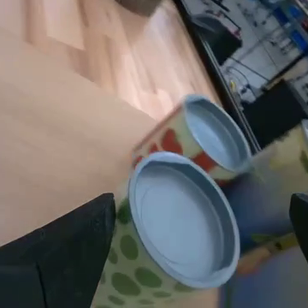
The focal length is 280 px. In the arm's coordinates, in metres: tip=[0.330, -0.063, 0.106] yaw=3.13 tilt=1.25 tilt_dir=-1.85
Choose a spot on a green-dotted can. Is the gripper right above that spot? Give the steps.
Green-dotted can: pixel (182, 224)
Going straight down, the gripper lands at: (172, 227)
Offset right in the image ≈ 0.006 m
Offset up in the image ≈ 0.003 m
Image right, in the arm's axes = (cos(yaw), sin(yaw)) = (cos(3.13), sin(3.13)) = (-1.000, 0.012)
Image up, in the arm's axes = (-sin(yaw), cos(yaw)) = (-0.012, -1.000)
Move = offset right × image right + offset up × image up = 0.006 × (-1.000, 0.012) + 0.003 × (-0.012, -1.000) = (-0.006, -0.003) m
Target = tip + move = (0.330, -0.063) + (-0.006, -0.003) = (0.324, -0.066) m
Distance to move = √((-0.006)² + (-0.003)²) = 0.007 m
Lined up (within 0.02 m)? 0.007 < 0.02, so yes
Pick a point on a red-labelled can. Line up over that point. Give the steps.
Red-labelled can: pixel (210, 140)
Going straight down, the gripper lands at: (172, 227)
Offset right in the image ≈ 0.030 m
Offset up in the image ≈ 0.077 m
Image right, in the arm's axes = (cos(yaw), sin(yaw)) = (cos(3.13), sin(3.13)) = (-1.000, 0.012)
Image up, in the arm's axes = (-sin(yaw), cos(yaw)) = (-0.012, -1.000)
Move = offset right × image right + offset up × image up = 0.030 × (-1.000, 0.012) + 0.077 × (-0.012, -1.000) = (-0.031, -0.077) m
Target = tip + move = (0.330, -0.063) + (-0.031, -0.077) = (0.299, -0.140) m
Distance to move = √((-0.031)² + (-0.077)²) = 0.083 m
Lined up before moving (within 0.02 m)? 0.083 ≥ 0.02, so no
